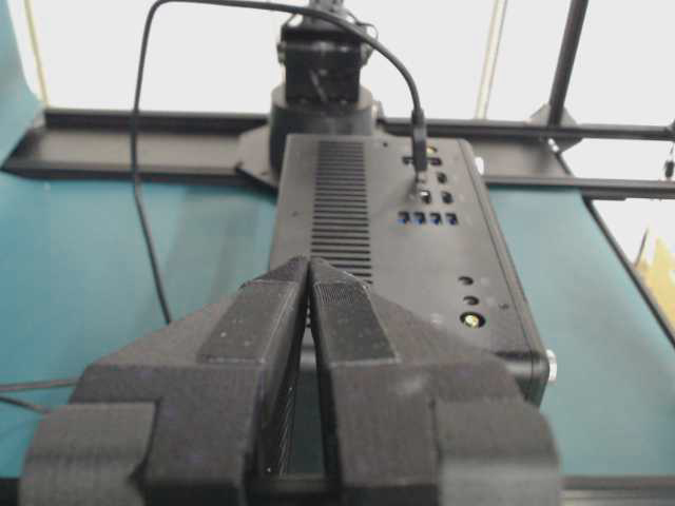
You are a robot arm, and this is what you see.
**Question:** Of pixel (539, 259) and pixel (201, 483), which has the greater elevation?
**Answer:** pixel (201, 483)

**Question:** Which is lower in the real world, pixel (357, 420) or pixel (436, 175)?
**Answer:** pixel (436, 175)

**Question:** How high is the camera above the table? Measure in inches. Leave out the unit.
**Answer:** 14.1

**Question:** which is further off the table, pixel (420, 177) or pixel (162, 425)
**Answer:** pixel (162, 425)

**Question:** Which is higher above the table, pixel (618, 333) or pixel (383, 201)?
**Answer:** pixel (383, 201)

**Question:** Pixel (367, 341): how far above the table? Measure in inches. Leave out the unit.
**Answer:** 12.1

